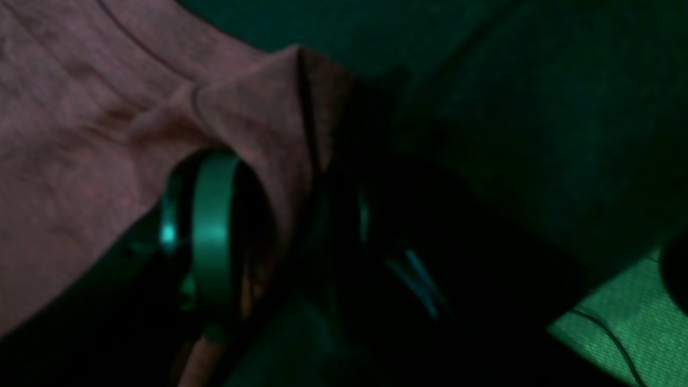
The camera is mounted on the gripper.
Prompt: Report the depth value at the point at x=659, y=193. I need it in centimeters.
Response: about 10 cm

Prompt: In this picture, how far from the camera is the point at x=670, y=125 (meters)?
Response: about 0.10 m

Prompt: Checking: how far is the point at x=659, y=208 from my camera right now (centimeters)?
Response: about 10 cm

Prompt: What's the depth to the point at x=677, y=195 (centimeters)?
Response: about 10 cm

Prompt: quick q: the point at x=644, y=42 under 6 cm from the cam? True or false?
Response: false

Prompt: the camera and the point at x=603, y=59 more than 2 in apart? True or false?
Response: true

